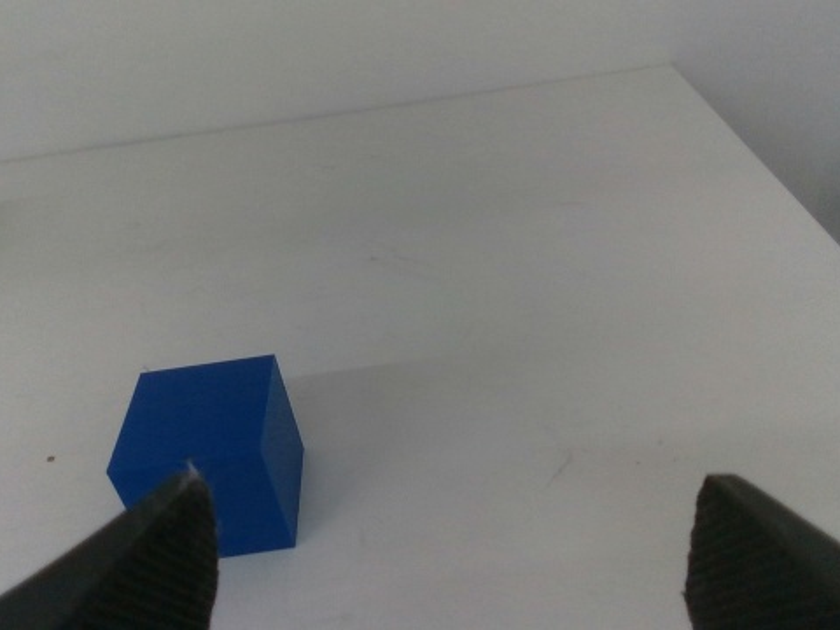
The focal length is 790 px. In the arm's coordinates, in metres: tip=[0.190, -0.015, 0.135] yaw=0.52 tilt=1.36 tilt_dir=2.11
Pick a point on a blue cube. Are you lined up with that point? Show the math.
Blue cube: pixel (212, 454)
Where the gripper would land if it went straight down: below the picture
Offset right in the picture ~ -0.077 m
Offset up in the picture ~ 0.103 m
Picture right, in the arm's axes = (cos(yaw), sin(yaw)) = (cos(0.52), sin(0.52)) = (0.868, 0.497)
Picture up, in the arm's axes = (-sin(yaw), cos(yaw)) = (-0.497, 0.868)
Move = offset right * picture right + offset up * picture up = -0.077 * (0.868, 0.497) + 0.103 * (-0.497, 0.868) = (-0.118, 0.051) m
Target = tip + move = (0.190, -0.015) + (-0.118, 0.051) = (0.072, 0.036) m
Distance to move = sqrt((-0.118)**2 + 0.051**2) = 0.129 m
Lined up (within 0.02 m)? 0.129 >= 0.02, so no
